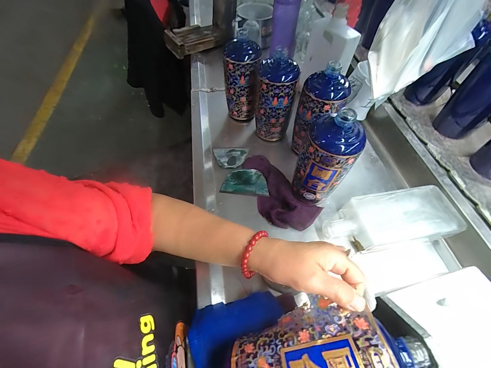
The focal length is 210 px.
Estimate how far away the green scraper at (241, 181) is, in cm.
44.1
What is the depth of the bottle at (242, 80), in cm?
49.0
